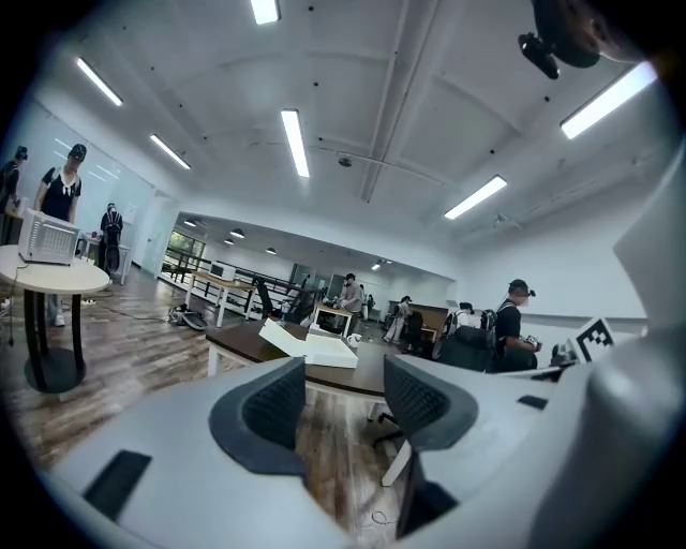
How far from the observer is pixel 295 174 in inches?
133.63

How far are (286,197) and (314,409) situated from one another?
160.21 inches

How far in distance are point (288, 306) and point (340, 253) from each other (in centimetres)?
410.9

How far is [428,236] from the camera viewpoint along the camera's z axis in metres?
3.661

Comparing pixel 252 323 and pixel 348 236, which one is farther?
pixel 348 236

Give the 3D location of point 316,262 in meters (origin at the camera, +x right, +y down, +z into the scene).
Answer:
(-0.937, -0.461, 5.181)

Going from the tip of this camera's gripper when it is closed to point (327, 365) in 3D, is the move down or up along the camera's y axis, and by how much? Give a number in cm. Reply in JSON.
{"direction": "down", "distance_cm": 39.1}

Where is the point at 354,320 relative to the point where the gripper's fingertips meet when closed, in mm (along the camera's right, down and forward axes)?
(192, 961, 3551)

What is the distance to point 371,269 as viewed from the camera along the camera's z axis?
521.5 centimetres

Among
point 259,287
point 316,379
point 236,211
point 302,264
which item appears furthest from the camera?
point 302,264

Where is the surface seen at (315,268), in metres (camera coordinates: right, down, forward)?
(-0.961, -0.248, 5.124)

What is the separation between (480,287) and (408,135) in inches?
125.94

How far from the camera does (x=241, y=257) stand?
500.7cm

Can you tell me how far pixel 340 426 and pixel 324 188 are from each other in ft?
14.064

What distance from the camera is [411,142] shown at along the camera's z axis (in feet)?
6.408

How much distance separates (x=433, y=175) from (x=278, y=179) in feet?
11.630

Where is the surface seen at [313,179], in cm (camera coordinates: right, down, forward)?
(-77.4, -233.9, 352.3)

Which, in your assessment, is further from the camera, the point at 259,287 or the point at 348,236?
the point at 348,236

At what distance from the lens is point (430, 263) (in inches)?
140.32

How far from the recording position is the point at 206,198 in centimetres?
343.4

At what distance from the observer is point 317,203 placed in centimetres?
359.5

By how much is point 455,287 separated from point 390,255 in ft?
6.071

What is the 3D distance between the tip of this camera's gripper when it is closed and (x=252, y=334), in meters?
0.981

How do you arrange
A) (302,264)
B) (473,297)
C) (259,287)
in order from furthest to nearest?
(302,264) → (473,297) → (259,287)

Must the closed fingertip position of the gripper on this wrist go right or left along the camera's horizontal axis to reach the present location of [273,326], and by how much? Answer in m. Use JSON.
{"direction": "left", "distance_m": 0.433}

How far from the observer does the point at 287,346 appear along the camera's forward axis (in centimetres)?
76.2

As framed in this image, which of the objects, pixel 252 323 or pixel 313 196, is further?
pixel 313 196
